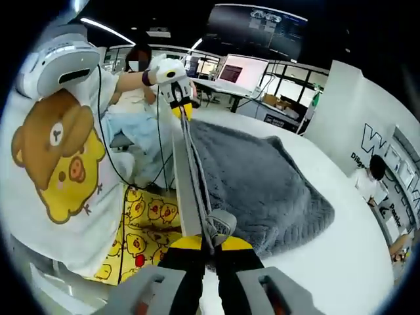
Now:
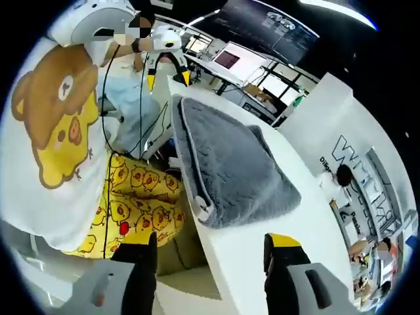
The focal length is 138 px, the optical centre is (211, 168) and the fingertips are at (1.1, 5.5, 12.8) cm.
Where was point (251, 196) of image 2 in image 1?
[268, 224]
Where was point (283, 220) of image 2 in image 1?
[312, 246]
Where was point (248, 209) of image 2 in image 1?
[261, 241]
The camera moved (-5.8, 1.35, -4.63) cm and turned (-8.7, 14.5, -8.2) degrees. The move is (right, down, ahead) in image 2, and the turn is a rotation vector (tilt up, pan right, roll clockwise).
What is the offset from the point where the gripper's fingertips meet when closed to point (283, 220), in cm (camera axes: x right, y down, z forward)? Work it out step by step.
In image 1: (312, 246)
Lens distortion: too large to triangulate
Depth ≈ 29.2 cm
Right of the camera ≈ 18.0 cm
Down from the camera ≈ 12.9 cm
Offset = (right, down, depth) - fingertips = (18.0, 12.9, 29.2) - (1.1, 5.5, 12.8) = (16.9, 7.4, 16.4) cm
Between the fingers? no
